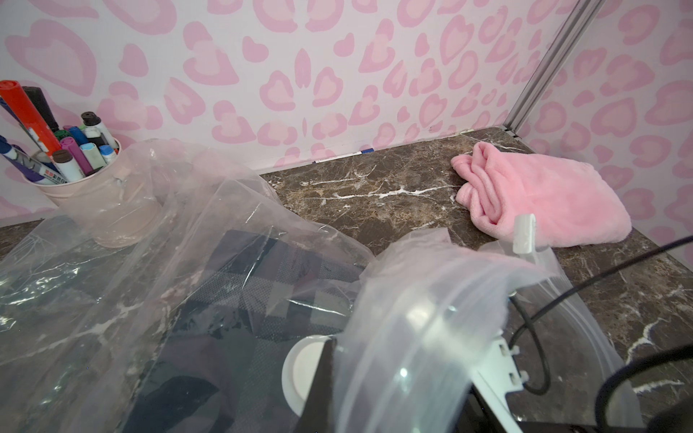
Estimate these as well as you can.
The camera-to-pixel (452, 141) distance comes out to 58.9 centimetres.
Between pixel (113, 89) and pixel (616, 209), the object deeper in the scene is pixel (616, 209).
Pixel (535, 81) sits 60.7 centimetres from the camera.
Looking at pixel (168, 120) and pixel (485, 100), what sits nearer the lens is pixel (168, 120).
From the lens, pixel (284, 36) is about 36.5 centimetres away.
